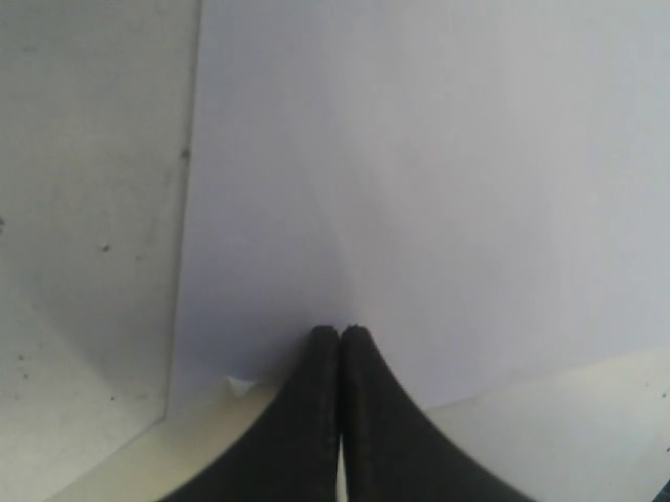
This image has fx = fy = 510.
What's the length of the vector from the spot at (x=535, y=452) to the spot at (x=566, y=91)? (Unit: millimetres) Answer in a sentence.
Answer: The direct distance between the spot at (x=535, y=452) and the spot at (x=566, y=91) works out to 130 millimeters.
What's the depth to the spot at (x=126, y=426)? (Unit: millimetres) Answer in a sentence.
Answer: Seen from the camera, the spot at (x=126, y=426) lies at a depth of 109 millimeters.
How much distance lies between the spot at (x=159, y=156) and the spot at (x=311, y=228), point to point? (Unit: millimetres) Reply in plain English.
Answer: Straight-line distance, the spot at (x=159, y=156) to the spot at (x=311, y=228): 38 millimeters.
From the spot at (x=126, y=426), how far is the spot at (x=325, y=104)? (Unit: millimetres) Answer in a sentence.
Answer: The estimated distance from the spot at (x=325, y=104) to the spot at (x=126, y=426) is 81 millimeters.
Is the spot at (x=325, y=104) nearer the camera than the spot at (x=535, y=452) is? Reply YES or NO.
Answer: YES.
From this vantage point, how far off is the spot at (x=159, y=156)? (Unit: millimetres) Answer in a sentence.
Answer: The z-distance from the camera to the spot at (x=159, y=156) is 99 millimeters.
